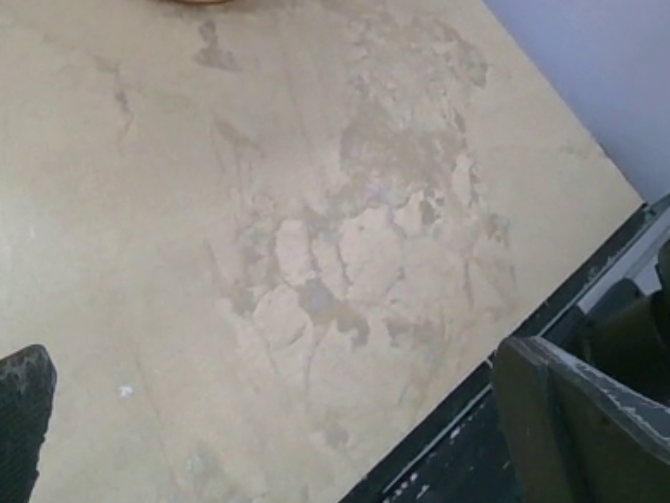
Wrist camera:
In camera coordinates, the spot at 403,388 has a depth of 0.405 m.
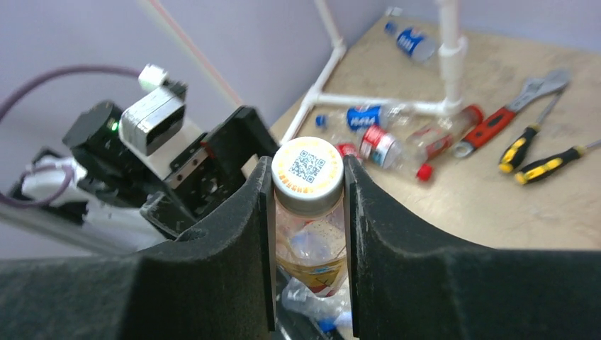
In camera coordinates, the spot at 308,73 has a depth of 0.870 m.
